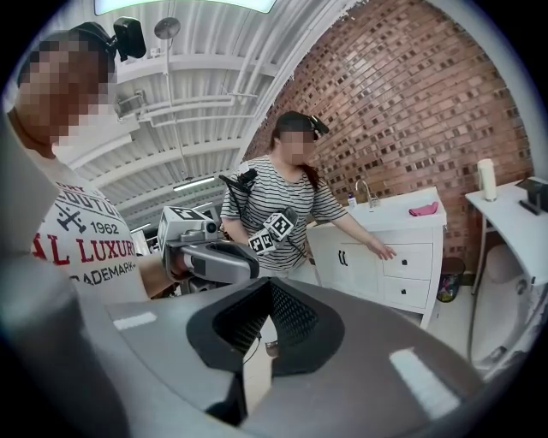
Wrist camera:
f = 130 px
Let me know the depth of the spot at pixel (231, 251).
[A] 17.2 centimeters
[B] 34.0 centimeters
A
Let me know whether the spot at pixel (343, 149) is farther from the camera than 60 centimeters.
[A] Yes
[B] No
A
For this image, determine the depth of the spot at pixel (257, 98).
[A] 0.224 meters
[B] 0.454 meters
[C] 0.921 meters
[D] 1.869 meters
D
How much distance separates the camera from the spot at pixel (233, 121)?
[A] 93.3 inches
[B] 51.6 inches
A
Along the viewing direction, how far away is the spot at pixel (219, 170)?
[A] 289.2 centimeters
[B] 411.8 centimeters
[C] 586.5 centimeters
B
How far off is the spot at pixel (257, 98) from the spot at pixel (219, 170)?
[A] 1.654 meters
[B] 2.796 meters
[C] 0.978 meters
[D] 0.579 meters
B
